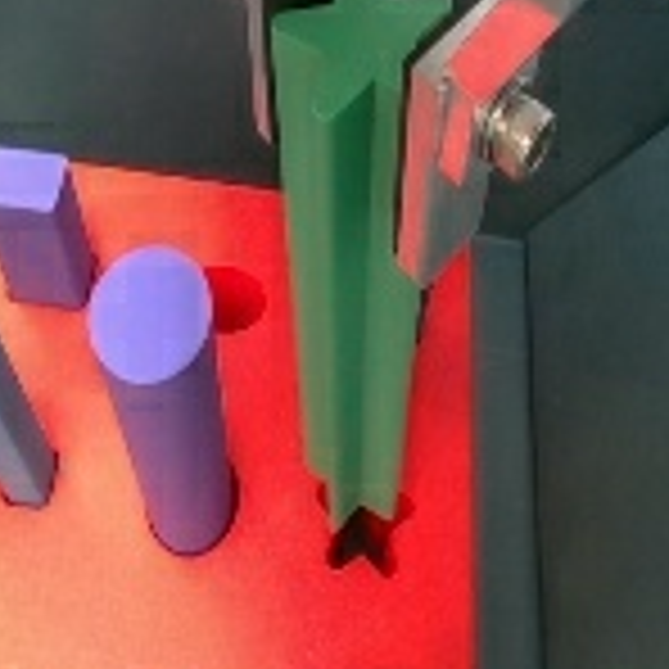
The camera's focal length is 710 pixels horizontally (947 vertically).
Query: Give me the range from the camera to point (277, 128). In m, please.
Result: Approximately 0.152 meters
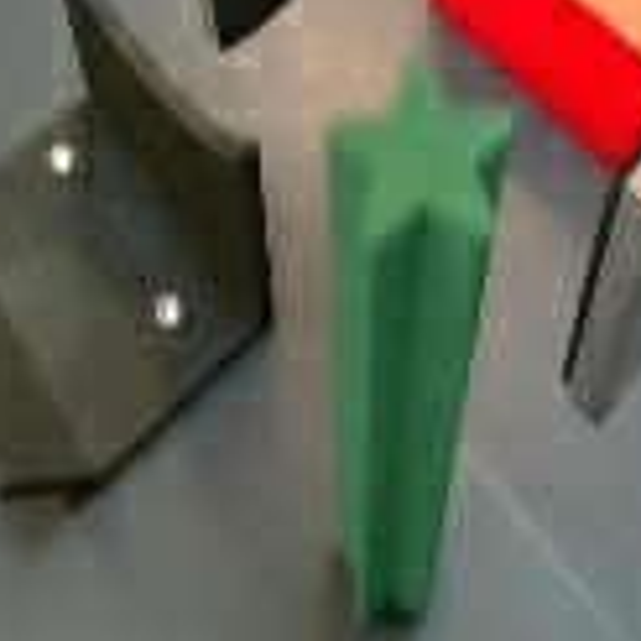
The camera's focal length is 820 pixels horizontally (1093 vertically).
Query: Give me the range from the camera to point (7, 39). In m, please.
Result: Approximately 0.384 meters
